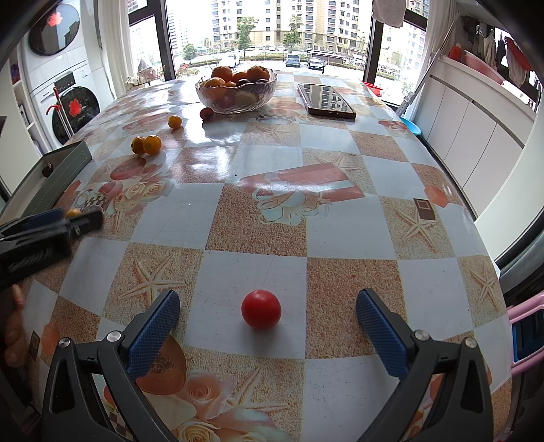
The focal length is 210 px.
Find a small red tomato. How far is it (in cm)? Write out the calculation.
Position in the image: (261, 309)
Endpoints: (241, 309), (281, 309)
Span in pixels = 281 - 241 = 40 px
True span ~ 1.9 cm
Distance from the camera = focal length * true span / span in pixels = 210 * 1.9 / 40 = 10.0 cm
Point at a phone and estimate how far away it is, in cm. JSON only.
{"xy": [322, 100], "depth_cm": 28.0}
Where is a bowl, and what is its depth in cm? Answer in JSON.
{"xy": [248, 97], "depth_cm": 24.1}
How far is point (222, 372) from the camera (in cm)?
8.9
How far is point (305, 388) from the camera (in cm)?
8.3
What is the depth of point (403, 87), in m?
1.26
